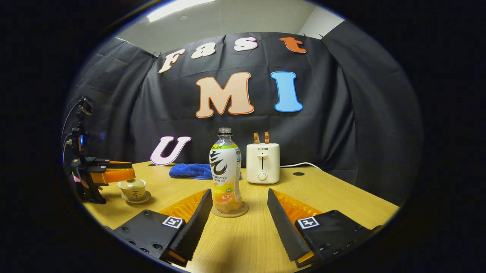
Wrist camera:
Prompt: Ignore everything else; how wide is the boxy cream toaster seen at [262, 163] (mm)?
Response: about 123 mm

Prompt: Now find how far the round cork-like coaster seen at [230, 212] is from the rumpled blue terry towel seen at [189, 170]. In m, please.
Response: about 0.315 m

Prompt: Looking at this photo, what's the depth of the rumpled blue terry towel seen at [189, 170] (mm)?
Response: about 469 mm

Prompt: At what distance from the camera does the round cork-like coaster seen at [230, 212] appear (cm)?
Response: about 22.8 cm

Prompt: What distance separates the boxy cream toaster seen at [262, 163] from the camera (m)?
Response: about 0.427 m

